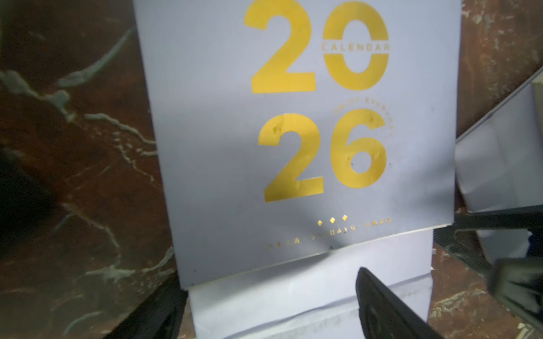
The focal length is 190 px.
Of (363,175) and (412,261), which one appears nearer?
(363,175)

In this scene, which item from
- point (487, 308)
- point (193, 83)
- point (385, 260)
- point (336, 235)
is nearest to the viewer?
point (193, 83)

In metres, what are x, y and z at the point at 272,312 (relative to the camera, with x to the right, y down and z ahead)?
(0.001, 0.076, 0.107)

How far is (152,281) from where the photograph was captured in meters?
0.095

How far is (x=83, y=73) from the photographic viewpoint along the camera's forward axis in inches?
3.07

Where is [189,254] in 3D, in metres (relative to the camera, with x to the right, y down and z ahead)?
(-0.034, 0.034, 0.081)

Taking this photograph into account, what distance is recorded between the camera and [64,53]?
7.6 centimetres

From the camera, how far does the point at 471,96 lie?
125mm

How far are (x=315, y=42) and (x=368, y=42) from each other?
0.027 metres

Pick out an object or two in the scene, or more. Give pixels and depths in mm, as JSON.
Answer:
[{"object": "lilac calendar", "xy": [294, 146], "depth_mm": 87}, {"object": "desk", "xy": [73, 176], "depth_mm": 82}]

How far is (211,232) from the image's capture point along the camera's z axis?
8.2cm

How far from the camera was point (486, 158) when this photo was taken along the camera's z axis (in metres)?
0.133

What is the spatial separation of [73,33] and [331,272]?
161 mm

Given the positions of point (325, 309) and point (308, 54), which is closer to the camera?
point (308, 54)

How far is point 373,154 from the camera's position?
96mm

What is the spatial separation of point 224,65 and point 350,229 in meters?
0.093

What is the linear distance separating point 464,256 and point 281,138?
5.59 inches

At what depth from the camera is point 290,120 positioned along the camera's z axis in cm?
8.5
